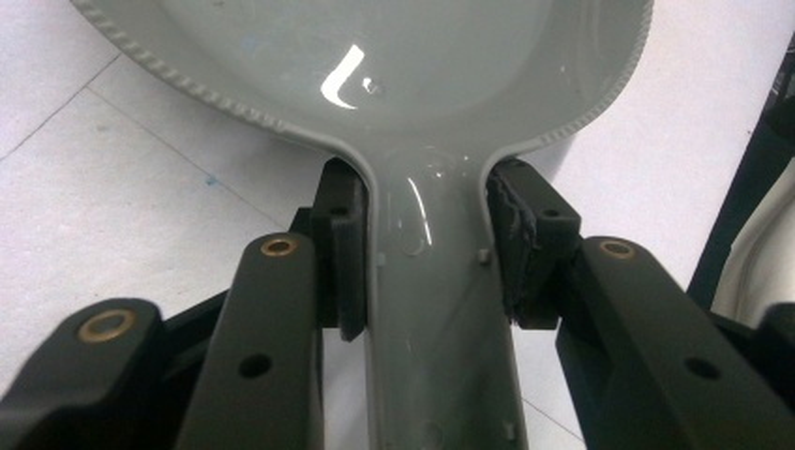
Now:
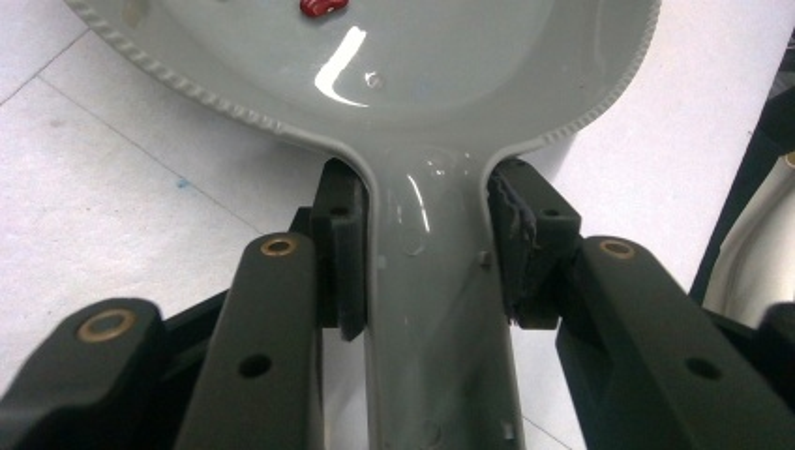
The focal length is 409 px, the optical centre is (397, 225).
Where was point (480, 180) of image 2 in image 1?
[479, 181]
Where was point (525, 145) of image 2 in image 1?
[524, 145]
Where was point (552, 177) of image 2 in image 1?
[551, 177]
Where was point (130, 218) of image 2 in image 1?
[165, 212]
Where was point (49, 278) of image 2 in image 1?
[96, 264]
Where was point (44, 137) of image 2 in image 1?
[92, 141]
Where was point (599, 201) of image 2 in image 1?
[598, 201]
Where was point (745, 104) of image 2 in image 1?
[744, 105]
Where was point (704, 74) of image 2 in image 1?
[702, 76]
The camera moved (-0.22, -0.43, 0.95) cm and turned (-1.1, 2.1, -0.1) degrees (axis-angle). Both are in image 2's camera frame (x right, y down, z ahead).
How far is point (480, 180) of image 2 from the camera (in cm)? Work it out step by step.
Same point in image 1: (479, 181)
Lens distortion: small
Corrected for the turn = (479, 181) rotated by (1.1, -2.1, 0.1) degrees = (464, 173)
Shift in x = 464 - 480 = -16 px
Pixels from centre = 464 - 397 = 67 px
Depth = (focal length · move right - pixels from centre · move ahead) / shift = (409 · (-0.22) - 67 · 0.95) / (-16) = (-89.98 - 63.65) / (-16) = -153.63 / (-16) = 9.6 cm
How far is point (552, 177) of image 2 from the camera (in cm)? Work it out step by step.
Same point in image 1: (551, 177)
Lens distortion: small
Corrected for the turn = (551, 177) rotated by (1.1, -2.1, 0.1) degrees = (535, 170)
Shift in x = 535 - 552 = -17 px
Pixels from centre = 535 - 397 = 138 px
Depth = (focal length · move right - pixels from centre · move ahead) / shift = (409 · (-0.22) - 138 · 0.95) / (-17) = (-89.98 - 131.1) / (-17) = -221.08 / (-17) = 13.0 cm
